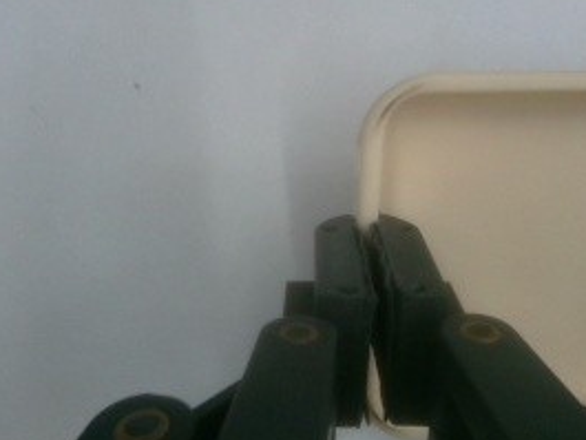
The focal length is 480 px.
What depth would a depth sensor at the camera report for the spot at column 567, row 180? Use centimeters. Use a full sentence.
The spot at column 567, row 180 is at a depth of 9.0 cm.
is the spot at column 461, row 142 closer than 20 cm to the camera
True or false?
true
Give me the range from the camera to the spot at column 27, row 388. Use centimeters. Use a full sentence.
The camera is separated from the spot at column 27, row 388 by 13.3 cm.
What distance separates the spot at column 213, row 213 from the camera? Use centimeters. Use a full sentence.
The spot at column 213, row 213 sits 13.9 cm from the camera.
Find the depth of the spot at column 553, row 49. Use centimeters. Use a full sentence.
The distance between the camera and the spot at column 553, row 49 comes out to 14.8 cm.
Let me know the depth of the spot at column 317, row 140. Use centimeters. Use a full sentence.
The estimated depth of the spot at column 317, row 140 from the camera is 14.2 cm.
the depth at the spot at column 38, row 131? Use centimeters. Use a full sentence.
From the viewpoint of this photo, the spot at column 38, row 131 is 14.0 cm away.
